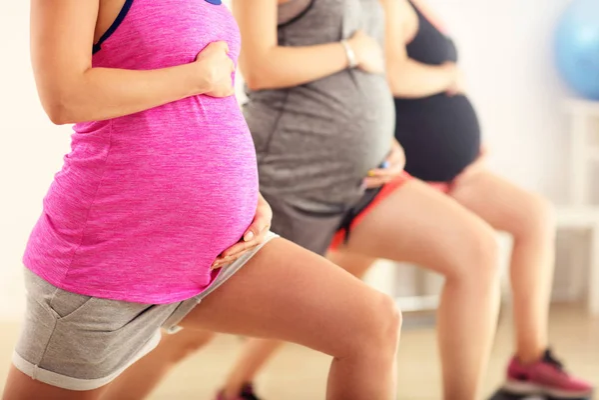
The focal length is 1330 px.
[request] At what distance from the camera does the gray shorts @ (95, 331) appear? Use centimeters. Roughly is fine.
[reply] 190 centimeters
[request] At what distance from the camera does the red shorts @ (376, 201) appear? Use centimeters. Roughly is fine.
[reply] 240 centimeters
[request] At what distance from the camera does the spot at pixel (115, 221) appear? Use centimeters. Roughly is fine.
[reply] 187 centimeters
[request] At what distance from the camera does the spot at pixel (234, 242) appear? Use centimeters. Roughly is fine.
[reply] 195 centimeters
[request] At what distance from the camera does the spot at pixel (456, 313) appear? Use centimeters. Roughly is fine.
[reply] 250 centimeters
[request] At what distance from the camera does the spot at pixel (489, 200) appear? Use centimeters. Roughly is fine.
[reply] 272 centimeters
